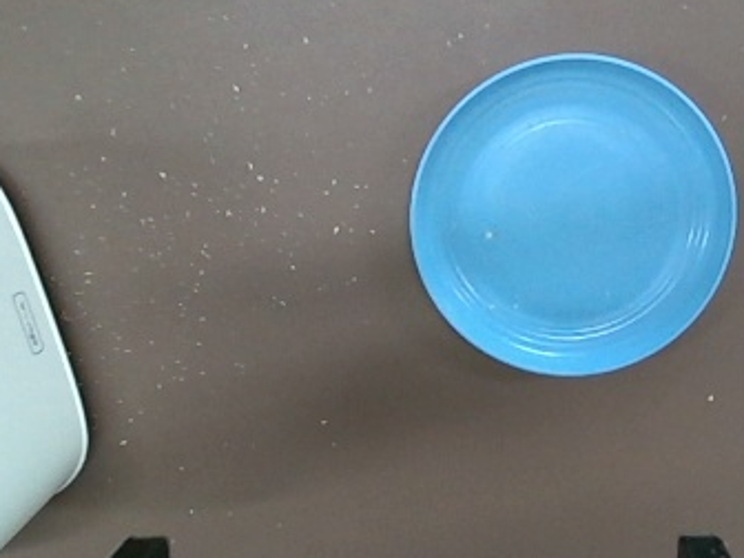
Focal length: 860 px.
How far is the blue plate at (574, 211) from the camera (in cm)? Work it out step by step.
True size ≈ 19.7 cm
Opposite edges: (458, 330), (689, 100)
Size in pixels = sqrt((689 - 458)^2 + (330 - 100)^2) = 326 px
Distance from the camera = focal length * true size / size in pixels = 860 * 19.7 / 326 = 52.0 cm
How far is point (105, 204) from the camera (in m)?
0.527
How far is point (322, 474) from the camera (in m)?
0.566
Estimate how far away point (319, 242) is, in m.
0.538
